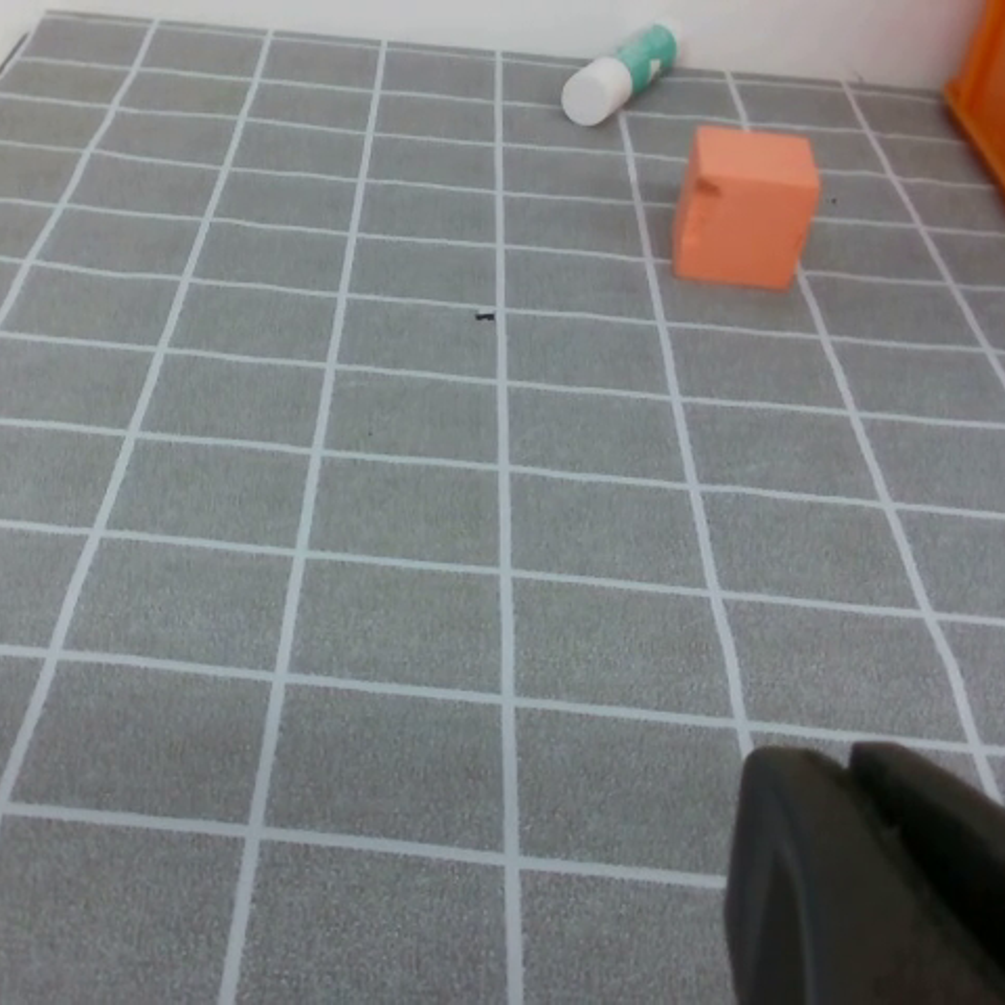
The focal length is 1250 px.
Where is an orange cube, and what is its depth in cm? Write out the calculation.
Pixel: (752, 183)
Endpoints: (737, 283), (756, 133)
Span in pixels = √((756 − 737)² + (283 − 133)²) = 151 px
Real span ≈ 4.8 cm
Distance = focal length × real span / span in pixels = 1250 × 4.8 / 151 = 39.7 cm
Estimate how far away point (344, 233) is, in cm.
43.4
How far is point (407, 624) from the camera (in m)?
0.291
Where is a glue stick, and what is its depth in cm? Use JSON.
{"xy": [612, 78], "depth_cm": 50.0}
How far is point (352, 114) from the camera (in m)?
0.507
